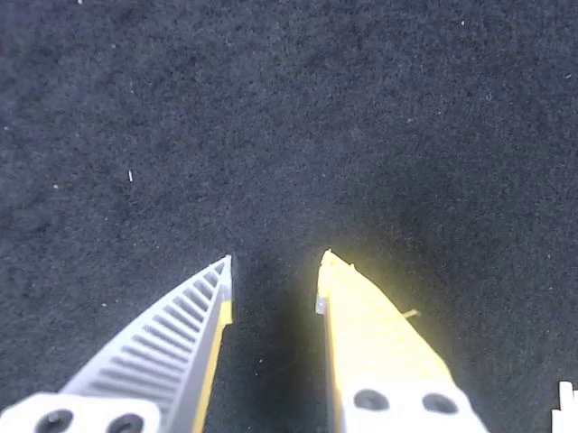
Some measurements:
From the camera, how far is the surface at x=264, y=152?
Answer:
around 138 mm
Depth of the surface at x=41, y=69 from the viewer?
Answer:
around 122 mm
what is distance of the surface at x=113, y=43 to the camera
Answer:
around 126 mm
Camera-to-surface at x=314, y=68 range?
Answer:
around 140 mm
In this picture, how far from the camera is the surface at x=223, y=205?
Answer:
around 136 mm
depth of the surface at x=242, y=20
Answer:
around 133 mm
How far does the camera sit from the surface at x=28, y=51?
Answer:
around 121 mm
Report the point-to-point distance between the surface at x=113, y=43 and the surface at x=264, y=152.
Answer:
around 56 mm
